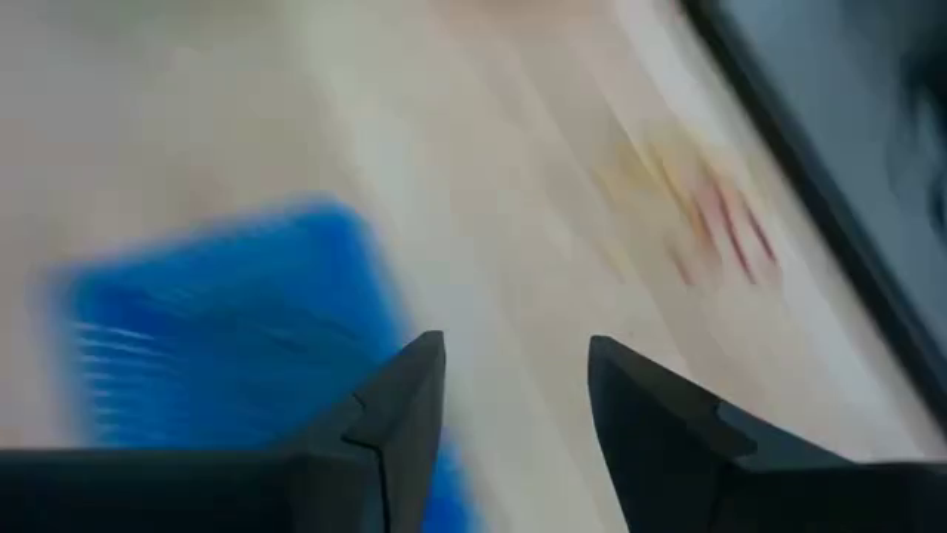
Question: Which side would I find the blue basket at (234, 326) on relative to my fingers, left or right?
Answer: Left

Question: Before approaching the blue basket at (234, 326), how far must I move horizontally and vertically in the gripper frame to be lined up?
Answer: 13.1 centimeters to the left; 5.6 centimeters down

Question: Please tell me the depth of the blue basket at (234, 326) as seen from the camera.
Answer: 23.8 centimeters

